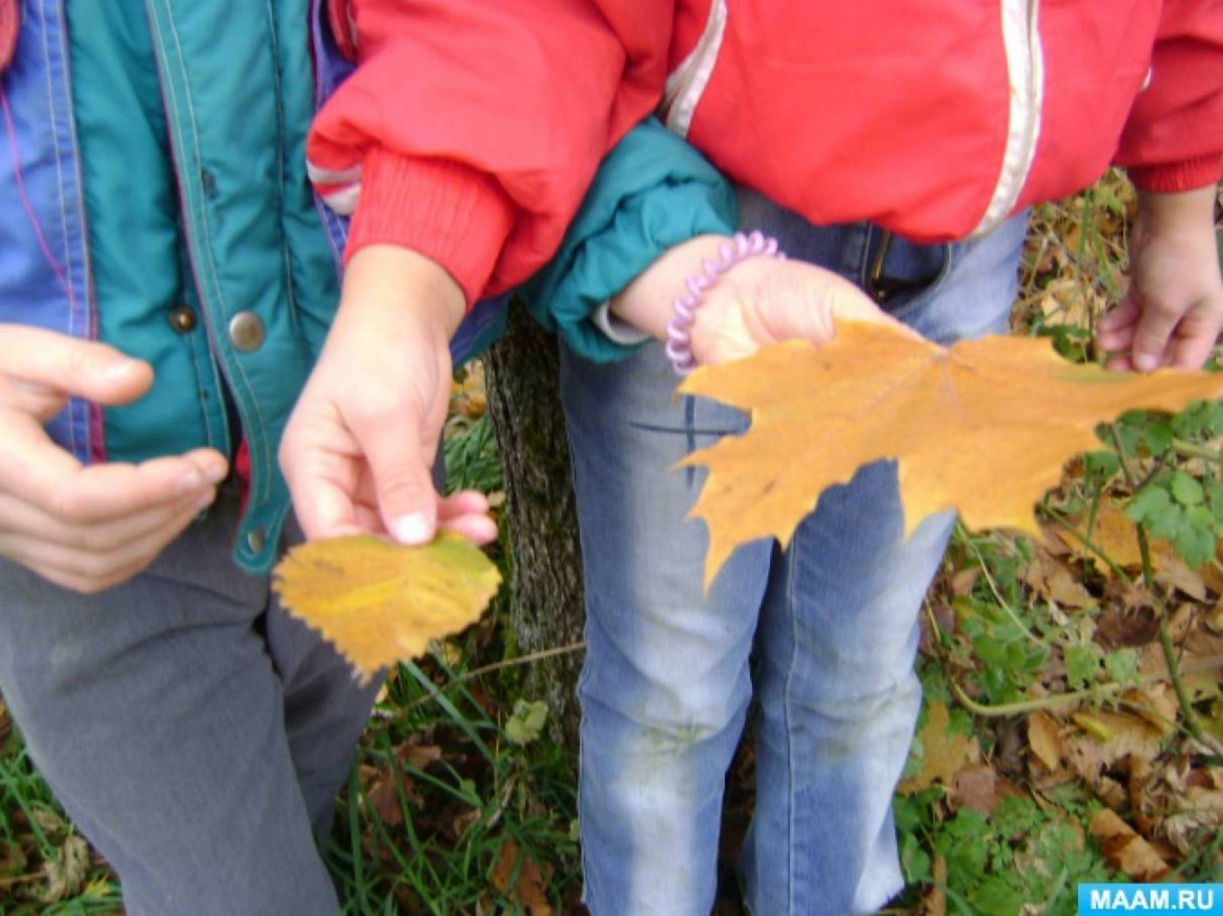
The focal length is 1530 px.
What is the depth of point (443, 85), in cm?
65.0
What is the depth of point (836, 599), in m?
0.859
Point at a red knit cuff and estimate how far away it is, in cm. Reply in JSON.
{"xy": [433, 214], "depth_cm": 65.7}
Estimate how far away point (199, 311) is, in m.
0.683
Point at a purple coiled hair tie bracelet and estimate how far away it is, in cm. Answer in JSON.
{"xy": [700, 289], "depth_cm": 66.2}
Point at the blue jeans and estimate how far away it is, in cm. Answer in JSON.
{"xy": [767, 604], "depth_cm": 90.9}
